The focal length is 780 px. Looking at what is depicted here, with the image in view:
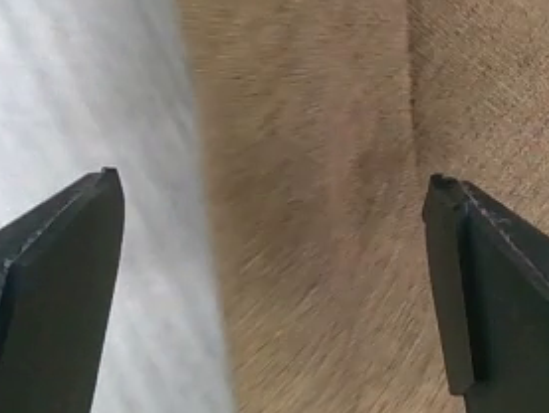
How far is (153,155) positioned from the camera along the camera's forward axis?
0.20 m

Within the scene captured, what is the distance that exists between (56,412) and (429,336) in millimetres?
124

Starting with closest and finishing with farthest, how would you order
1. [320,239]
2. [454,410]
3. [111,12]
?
[111,12] → [320,239] → [454,410]

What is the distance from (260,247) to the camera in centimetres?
20.3

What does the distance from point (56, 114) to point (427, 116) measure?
0.09m

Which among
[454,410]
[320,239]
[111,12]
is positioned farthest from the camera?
[454,410]

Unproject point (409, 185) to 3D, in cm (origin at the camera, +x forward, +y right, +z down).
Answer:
(20.1, 3.5, -0.6)

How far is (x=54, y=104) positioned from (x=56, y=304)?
8.9cm

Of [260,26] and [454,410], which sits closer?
[260,26]

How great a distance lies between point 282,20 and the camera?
0.18 meters

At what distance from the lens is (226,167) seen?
19.5 cm

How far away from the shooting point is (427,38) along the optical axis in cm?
18.7

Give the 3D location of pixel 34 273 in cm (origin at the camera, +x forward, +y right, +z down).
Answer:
(10.2, -3.1, 0.8)

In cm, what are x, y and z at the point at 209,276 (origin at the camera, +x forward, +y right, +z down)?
(20.8, -1.7, 1.8)

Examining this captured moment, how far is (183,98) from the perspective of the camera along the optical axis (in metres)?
0.19

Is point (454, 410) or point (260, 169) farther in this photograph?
point (454, 410)

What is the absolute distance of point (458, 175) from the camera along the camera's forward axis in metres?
0.20

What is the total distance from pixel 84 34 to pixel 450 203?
0.316 feet

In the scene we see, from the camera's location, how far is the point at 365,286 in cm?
20.9

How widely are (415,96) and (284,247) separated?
0.05 metres

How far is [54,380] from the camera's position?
0.370ft

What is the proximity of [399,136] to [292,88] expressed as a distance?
1.18 inches
